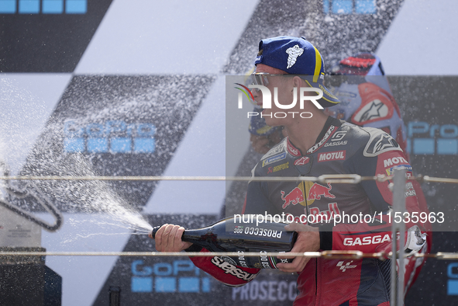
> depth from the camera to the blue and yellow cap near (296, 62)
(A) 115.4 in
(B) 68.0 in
(B) 68.0 in
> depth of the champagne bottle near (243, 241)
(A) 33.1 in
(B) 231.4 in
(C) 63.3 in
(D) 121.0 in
(C) 63.3 in
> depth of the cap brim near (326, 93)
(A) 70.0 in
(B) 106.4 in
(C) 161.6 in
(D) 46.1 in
(A) 70.0 in
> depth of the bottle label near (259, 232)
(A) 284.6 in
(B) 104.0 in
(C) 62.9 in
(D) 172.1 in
(C) 62.9 in
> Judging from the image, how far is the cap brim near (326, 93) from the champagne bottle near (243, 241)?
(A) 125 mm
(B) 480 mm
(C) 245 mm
(B) 480 mm
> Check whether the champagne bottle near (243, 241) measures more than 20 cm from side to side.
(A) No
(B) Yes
(A) No
